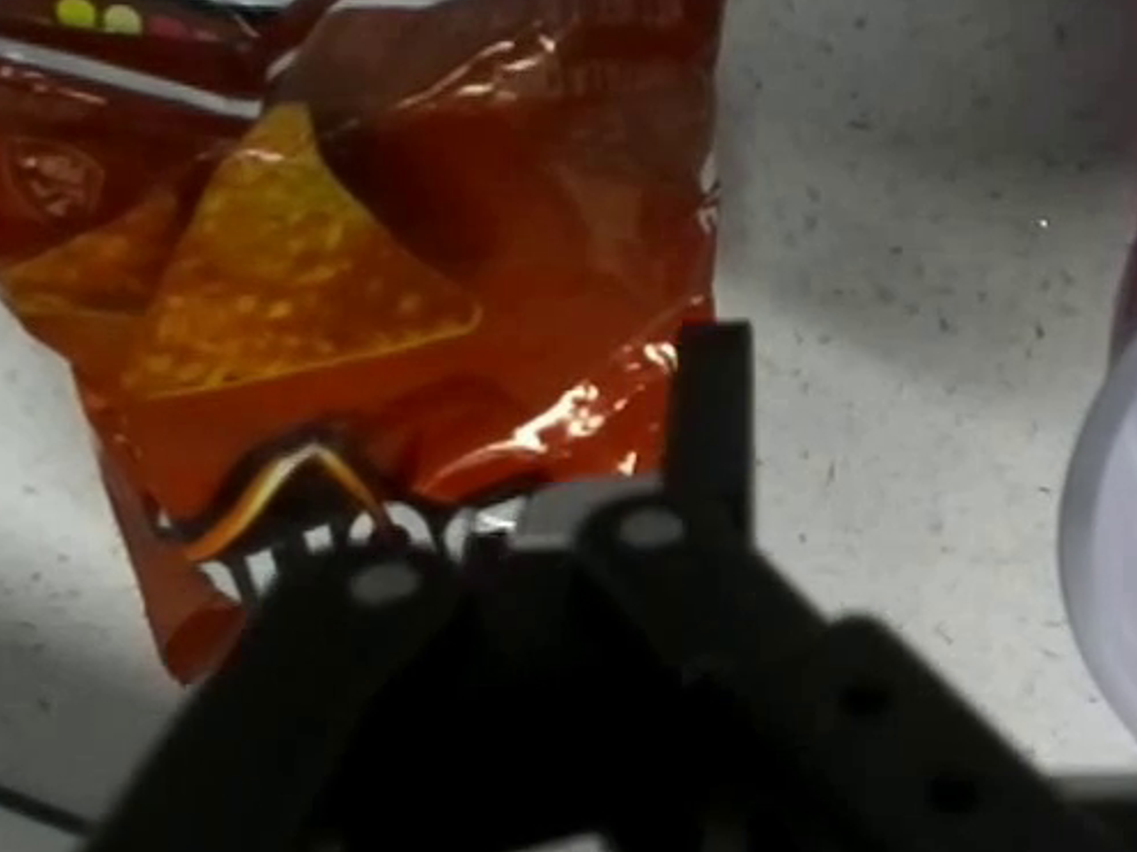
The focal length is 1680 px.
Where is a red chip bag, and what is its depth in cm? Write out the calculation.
Position in the image: (389, 290)
Endpoints: (38, 341), (715, 240)
Apparent size = √((715 - 38)² + (341 - 240)²) = 684 px
Actual size ≈ 9.3 cm
Depth = focal length · actual size / apparent size = 1680 · 9.3 / 684 = 22.8 cm
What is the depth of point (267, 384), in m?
0.23
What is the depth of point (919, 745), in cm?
9.1
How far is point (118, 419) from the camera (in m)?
0.24
